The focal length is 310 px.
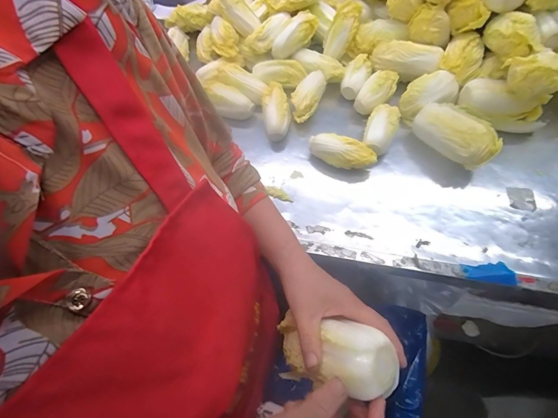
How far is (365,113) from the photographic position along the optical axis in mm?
607

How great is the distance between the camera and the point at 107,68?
0.180m

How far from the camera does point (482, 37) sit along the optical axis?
1.997 ft

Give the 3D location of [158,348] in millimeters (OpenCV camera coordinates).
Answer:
(-79, 92, 200)

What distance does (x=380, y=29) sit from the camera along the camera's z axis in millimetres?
650

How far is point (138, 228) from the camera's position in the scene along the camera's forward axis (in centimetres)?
19.9

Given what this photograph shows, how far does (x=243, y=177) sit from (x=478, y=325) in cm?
97.6

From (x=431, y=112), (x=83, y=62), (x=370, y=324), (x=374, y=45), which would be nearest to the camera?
(x=83, y=62)

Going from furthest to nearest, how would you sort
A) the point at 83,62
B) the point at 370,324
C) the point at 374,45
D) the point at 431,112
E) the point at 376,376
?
the point at 374,45
the point at 431,112
the point at 370,324
the point at 376,376
the point at 83,62

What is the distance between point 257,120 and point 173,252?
1.651 feet

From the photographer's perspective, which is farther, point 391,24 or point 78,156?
point 391,24

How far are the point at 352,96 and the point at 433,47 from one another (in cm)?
18.5

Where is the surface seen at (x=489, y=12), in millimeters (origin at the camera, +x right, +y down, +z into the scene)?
(389, -362, 583)

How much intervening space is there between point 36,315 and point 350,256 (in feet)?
1.252

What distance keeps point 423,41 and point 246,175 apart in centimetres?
49.9

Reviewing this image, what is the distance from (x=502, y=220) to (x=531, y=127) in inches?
8.39

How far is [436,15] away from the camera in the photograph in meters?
0.600

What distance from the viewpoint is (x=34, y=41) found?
0.154 m

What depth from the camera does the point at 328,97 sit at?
669 millimetres

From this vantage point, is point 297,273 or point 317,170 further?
point 317,170

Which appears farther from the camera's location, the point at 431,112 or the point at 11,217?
the point at 431,112

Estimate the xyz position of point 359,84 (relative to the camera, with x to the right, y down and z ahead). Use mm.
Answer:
(157, -241, 608)

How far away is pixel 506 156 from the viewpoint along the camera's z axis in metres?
0.573
